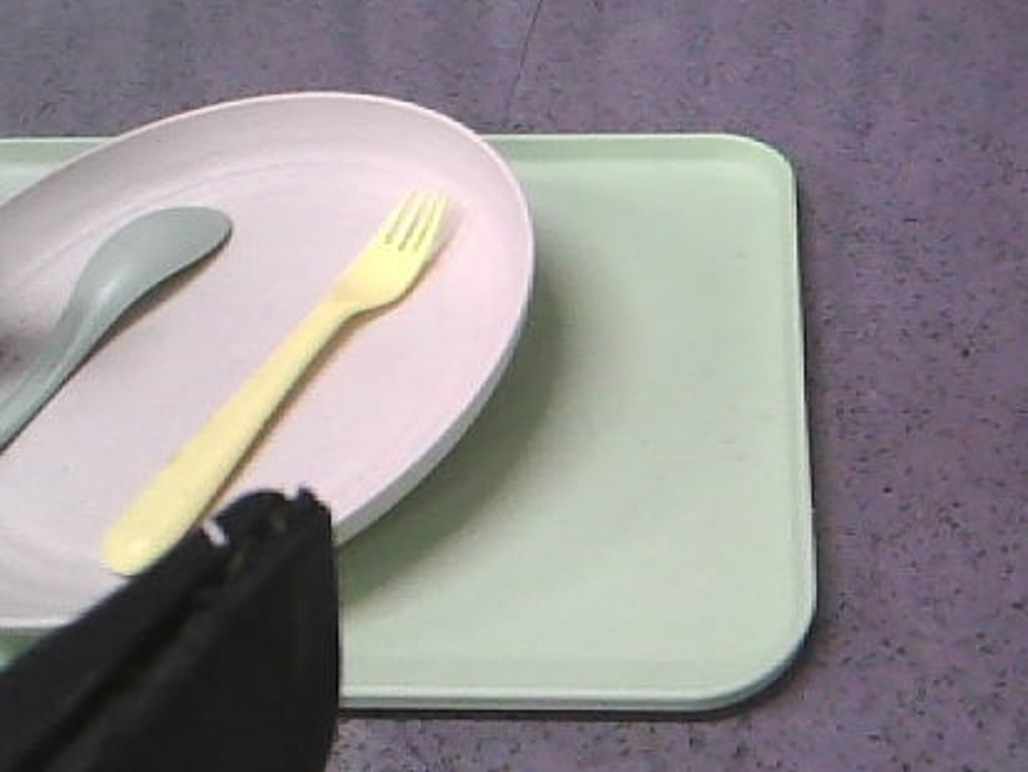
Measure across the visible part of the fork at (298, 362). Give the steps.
True size ≈ 17.4 cm
Edge pixels: (114, 568), (447, 198)
Size in pixels = sqrt((447 - 114)^2 + (568 - 198)^2) = 498 px
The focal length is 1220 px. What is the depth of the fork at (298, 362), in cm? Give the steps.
Depth = focal length * true size / size in pixels = 1220 * 17.4 / 498 = 42.6 cm
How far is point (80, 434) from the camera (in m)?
0.399
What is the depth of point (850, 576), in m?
0.352
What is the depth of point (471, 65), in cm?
60.2
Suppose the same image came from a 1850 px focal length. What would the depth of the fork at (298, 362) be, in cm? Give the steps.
Depth = focal length * true size / size in pixels = 1850 * 17.4 / 498 = 64.6 cm
